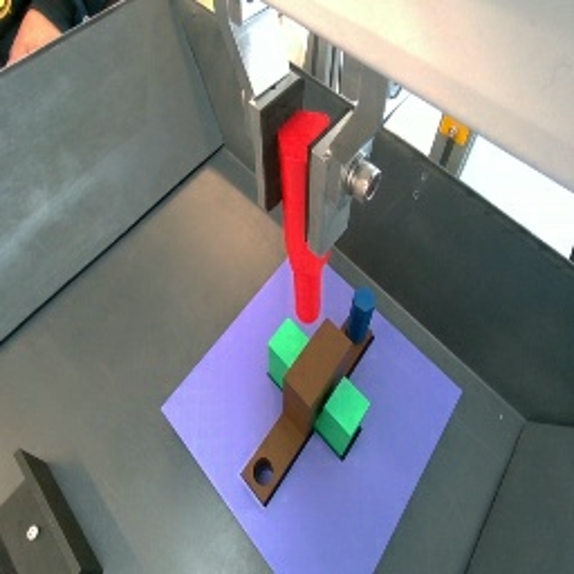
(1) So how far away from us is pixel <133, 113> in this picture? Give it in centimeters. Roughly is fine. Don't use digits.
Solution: Fifty-three centimetres
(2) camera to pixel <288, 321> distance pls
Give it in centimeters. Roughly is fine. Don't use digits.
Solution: Thirty-five centimetres
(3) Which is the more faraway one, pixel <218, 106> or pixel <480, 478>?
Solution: Pixel <218, 106>
